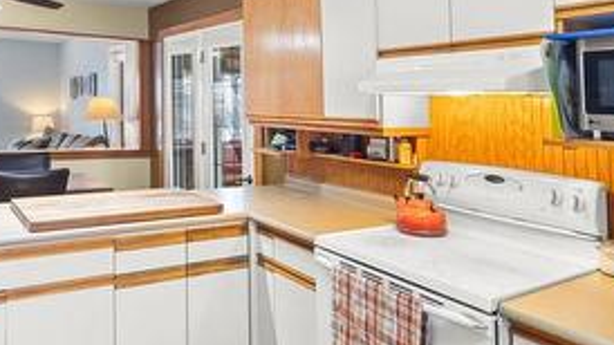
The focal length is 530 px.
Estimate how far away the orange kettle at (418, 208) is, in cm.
211.2
